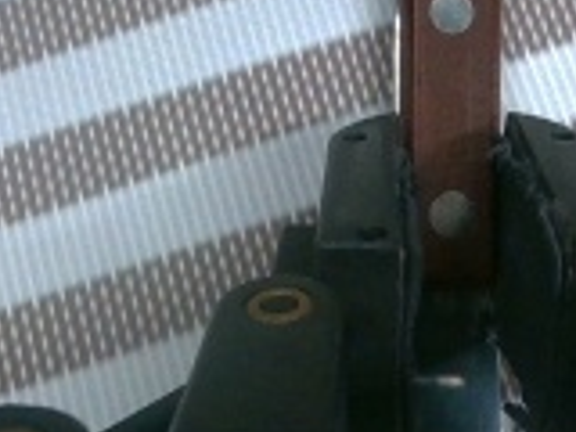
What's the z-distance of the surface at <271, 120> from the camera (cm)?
11.5 centimeters
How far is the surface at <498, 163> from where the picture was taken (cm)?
8.9 centimeters
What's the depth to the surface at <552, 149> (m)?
0.084 meters
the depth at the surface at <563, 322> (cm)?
7.1 centimeters
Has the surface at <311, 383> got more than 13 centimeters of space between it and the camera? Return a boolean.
false
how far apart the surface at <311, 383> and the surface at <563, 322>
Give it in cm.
2.5 centimeters
